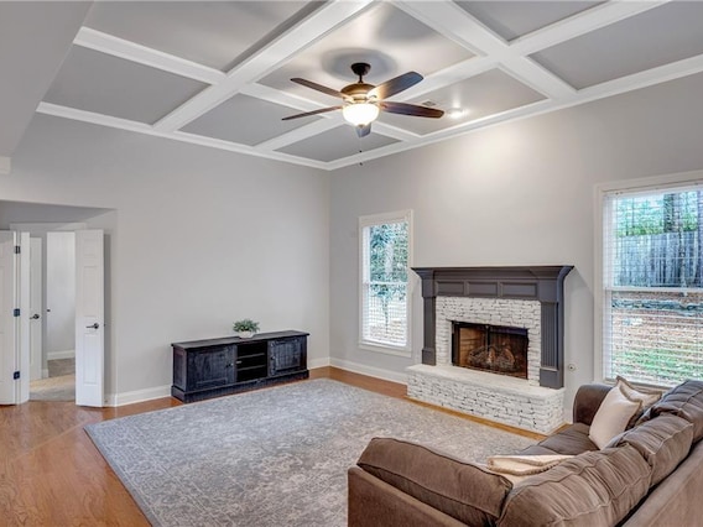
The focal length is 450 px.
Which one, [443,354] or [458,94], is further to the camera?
[443,354]

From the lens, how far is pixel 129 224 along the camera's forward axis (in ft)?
18.2

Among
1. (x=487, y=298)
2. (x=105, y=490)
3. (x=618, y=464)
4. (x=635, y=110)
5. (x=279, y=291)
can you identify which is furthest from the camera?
(x=279, y=291)

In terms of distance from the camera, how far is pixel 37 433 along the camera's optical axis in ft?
14.6

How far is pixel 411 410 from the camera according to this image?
5.05m

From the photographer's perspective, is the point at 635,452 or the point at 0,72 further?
the point at 0,72

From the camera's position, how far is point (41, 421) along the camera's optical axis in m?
4.84

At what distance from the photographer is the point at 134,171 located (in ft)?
18.3

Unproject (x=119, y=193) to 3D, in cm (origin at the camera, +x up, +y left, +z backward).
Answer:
(83, 276, -548)

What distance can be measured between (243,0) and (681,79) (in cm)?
369

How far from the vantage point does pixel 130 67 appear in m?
3.92

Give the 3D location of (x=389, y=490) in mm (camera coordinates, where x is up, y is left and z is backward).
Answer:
(-852, -142, -1704)

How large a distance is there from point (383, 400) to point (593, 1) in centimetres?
435

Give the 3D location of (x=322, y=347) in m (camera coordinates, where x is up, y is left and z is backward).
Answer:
(-1.38, 0.48, -7.52)

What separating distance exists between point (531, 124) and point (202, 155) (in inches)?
163

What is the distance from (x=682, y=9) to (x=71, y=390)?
7.59m

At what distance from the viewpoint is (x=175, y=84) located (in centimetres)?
430

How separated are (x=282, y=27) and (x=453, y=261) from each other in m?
3.47

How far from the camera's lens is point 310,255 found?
738 centimetres

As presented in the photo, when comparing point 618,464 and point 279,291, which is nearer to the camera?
point 618,464

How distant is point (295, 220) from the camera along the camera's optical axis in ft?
23.5

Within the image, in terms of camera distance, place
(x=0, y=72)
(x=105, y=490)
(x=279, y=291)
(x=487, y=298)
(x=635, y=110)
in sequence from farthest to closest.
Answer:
1. (x=279, y=291)
2. (x=487, y=298)
3. (x=635, y=110)
4. (x=105, y=490)
5. (x=0, y=72)

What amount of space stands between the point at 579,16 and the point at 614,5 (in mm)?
213
